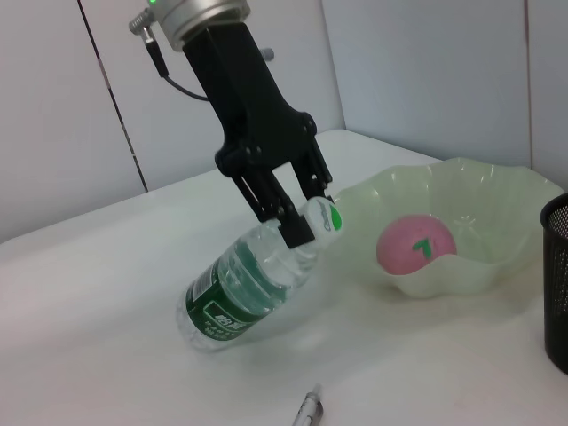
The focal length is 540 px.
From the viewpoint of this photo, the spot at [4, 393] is 0.466 m away.
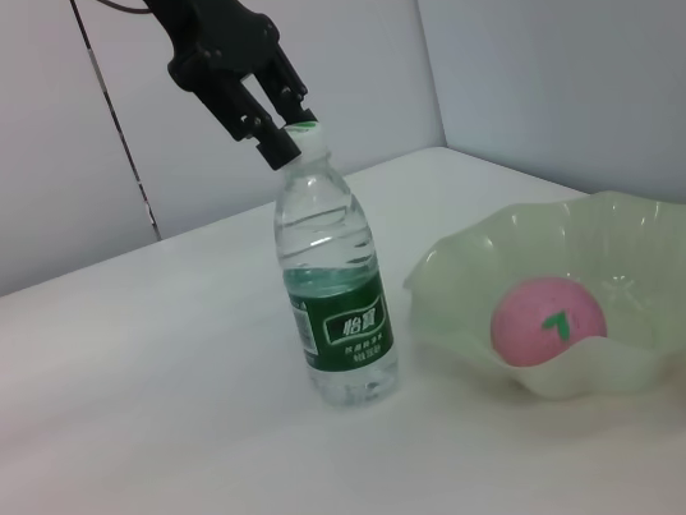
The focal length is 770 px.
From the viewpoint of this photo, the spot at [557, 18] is 0.695 m away.
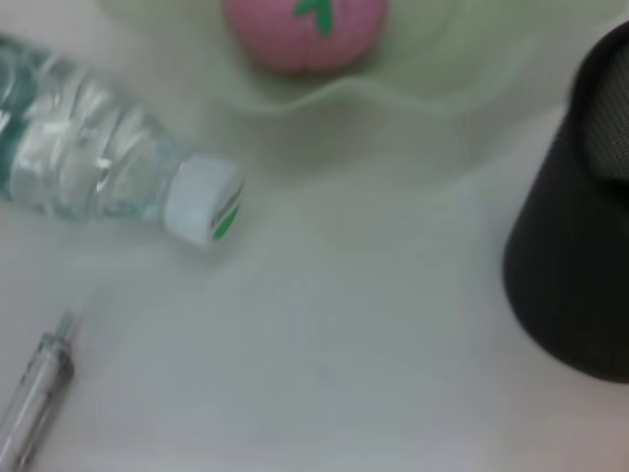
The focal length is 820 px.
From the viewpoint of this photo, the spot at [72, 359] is 0.298 m away.
